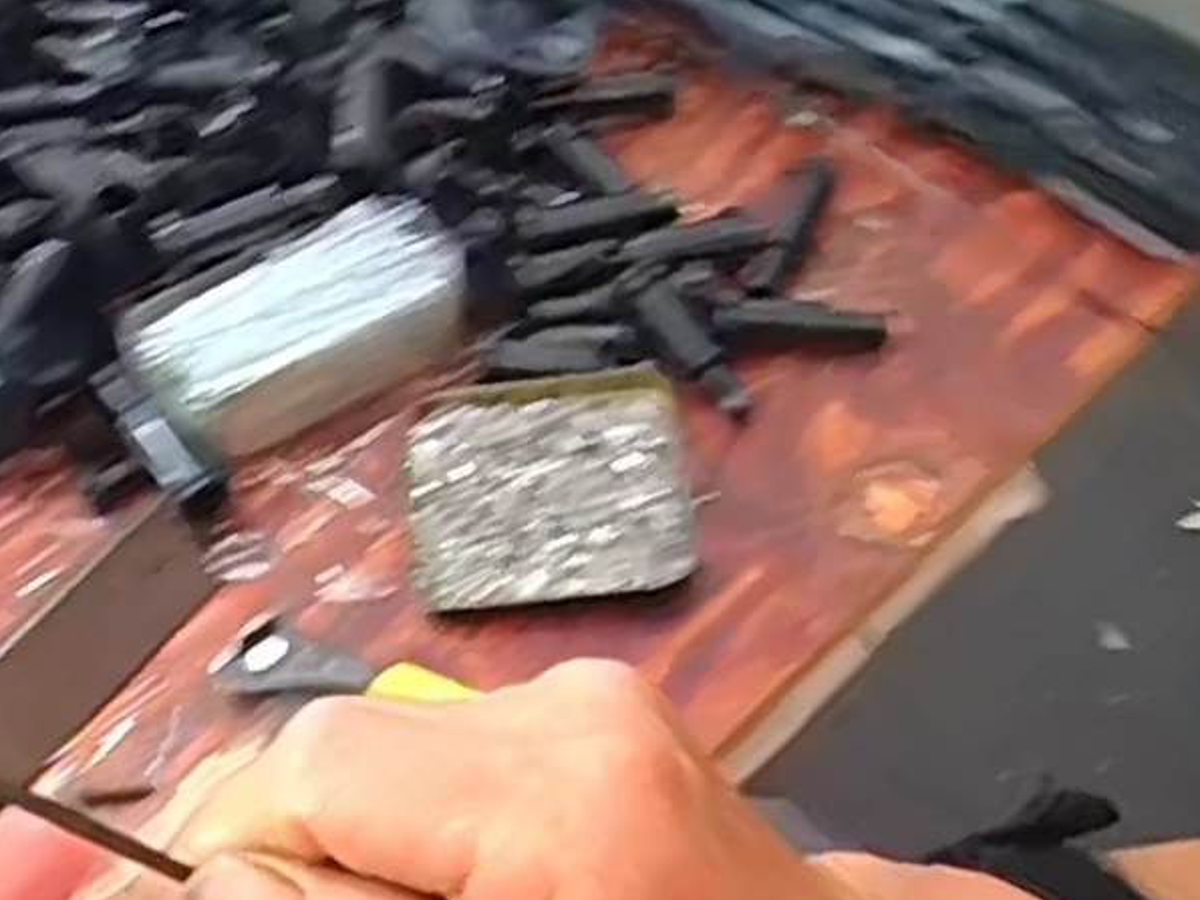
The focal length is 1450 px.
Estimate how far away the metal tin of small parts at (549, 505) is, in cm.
51.2
